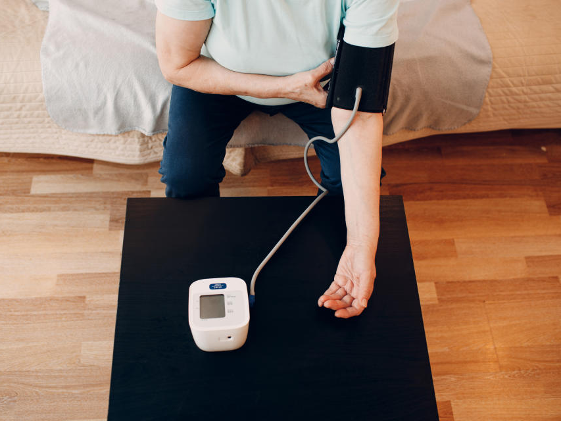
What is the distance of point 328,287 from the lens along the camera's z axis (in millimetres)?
749

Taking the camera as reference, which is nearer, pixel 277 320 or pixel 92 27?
pixel 277 320

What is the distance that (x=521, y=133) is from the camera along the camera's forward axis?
1585 mm

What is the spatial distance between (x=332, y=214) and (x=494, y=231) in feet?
2.62

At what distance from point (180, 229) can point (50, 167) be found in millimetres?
812

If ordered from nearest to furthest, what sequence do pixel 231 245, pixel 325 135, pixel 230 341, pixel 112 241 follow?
pixel 230 341 < pixel 231 245 < pixel 325 135 < pixel 112 241

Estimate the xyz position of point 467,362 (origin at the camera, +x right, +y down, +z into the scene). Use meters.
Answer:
(0.49, 0.40, 1.19)

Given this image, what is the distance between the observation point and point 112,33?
110 centimetres

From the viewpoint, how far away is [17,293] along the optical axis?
46.8 inches

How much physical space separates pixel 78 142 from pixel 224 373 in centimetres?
83

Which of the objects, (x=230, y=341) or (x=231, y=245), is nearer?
(x=230, y=341)

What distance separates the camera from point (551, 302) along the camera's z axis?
50.7 inches

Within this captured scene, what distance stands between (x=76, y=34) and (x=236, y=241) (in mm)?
708

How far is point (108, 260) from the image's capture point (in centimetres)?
125

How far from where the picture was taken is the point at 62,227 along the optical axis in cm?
129

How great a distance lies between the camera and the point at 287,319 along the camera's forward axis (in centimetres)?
71

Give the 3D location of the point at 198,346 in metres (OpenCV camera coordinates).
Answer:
(-0.12, 0.20, 0.67)

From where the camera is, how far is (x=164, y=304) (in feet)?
2.34

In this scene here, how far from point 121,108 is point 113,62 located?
0.10 meters

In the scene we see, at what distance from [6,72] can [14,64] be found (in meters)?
0.03

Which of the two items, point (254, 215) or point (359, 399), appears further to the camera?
point (254, 215)

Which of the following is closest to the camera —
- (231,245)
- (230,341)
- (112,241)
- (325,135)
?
(230,341)

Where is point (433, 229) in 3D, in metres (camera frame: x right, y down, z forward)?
(0.46, 0.06, 1.37)
